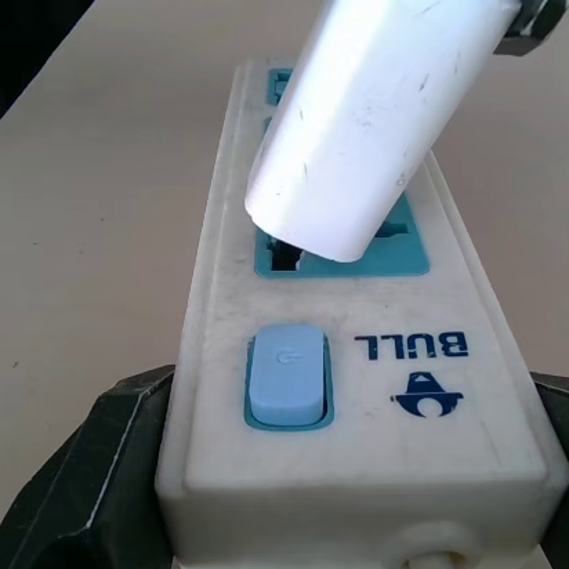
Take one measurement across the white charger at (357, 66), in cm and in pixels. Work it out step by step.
Real size ≈ 2.4 cm
Endpoints: (313, 29), (438, 134)
Apparent size = √((438 - 313)² + (134 - 29)²) = 163 px
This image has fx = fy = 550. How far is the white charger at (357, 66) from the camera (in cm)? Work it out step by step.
Distance = focal length × real size / apparent size = 550 × 2.4 / 163 = 8.1 cm
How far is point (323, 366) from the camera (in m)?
0.082
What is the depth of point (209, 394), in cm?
7.9
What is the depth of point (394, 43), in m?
0.072
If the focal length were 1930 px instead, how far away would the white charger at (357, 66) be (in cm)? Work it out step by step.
Distance = focal length × real size / apparent size = 1930 × 2.4 / 163 = 28.4 cm
